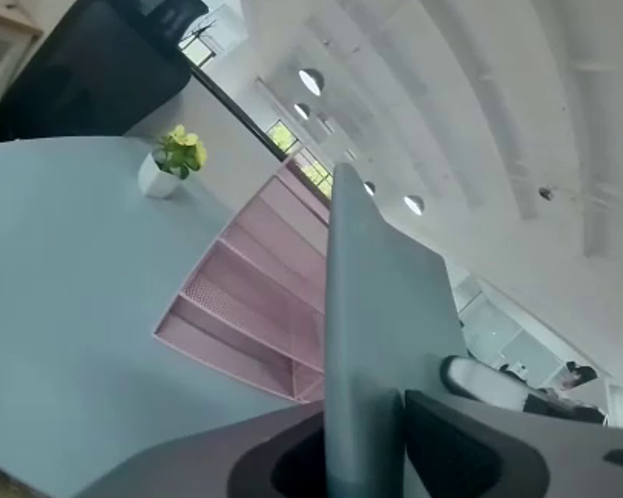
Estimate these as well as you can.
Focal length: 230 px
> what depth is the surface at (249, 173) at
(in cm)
about 77.2 cm
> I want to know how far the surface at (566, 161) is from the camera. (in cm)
about 165.5 cm
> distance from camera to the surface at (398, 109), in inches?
about 149.7 in
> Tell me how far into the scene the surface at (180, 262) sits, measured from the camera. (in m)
about 0.402 m
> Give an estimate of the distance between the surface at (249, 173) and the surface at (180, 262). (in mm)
about 455 mm
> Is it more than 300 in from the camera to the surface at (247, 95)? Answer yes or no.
no
